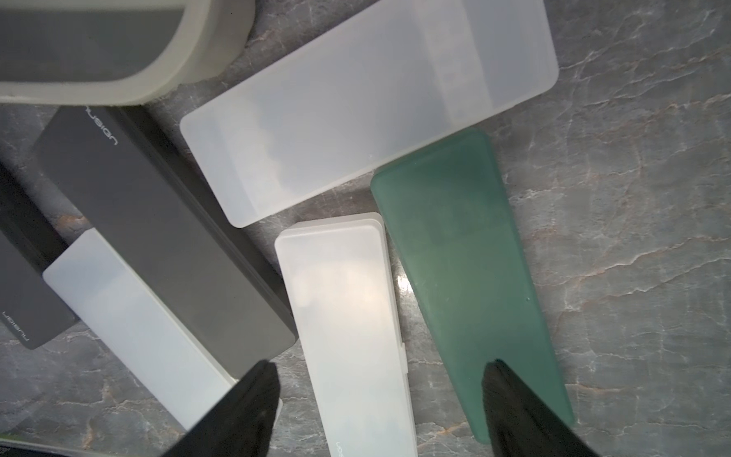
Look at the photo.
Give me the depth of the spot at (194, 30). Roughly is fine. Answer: Approx. 11 centimetres.
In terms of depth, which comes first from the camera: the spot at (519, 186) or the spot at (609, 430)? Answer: The spot at (519, 186).
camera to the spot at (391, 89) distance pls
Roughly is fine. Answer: Approx. 14 centimetres.
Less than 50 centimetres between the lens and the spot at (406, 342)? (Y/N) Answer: Y.
